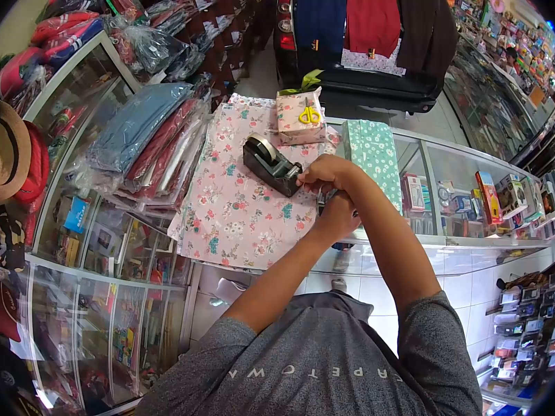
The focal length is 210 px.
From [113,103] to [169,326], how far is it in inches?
54.95

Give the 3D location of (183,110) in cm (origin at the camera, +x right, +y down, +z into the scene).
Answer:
(-25.1, -26.0, 49.0)

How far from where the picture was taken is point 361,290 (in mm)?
1354

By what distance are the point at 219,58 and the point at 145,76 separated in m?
1.05

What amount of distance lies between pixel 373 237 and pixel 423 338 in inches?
7.74

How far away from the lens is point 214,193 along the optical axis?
52.2cm

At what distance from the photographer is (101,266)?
661 millimetres

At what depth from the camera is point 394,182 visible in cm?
44.1

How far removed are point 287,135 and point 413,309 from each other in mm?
481

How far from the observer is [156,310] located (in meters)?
1.25

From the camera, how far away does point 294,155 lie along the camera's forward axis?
1.822 ft

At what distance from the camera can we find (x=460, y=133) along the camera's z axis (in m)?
1.86

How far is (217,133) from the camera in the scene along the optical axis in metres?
0.59

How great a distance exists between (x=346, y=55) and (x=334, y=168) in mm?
1272

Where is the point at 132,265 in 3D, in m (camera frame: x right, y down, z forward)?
(-0.795, 0.324, 0.942)

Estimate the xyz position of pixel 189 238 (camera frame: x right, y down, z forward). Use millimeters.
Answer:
(-217, 77, 493)

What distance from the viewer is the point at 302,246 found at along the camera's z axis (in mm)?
427

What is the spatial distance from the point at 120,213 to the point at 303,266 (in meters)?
0.88
